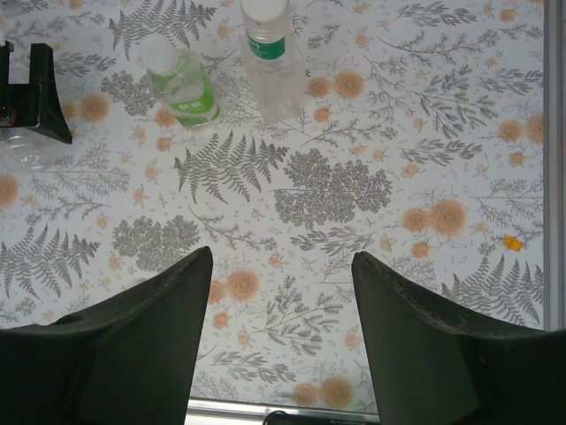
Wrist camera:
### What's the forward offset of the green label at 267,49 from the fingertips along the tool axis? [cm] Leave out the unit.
22.9

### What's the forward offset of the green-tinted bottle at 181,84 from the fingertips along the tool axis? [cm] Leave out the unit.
25.0

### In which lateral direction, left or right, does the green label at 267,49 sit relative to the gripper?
left

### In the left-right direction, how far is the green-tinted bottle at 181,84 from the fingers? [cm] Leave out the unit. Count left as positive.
+10.6

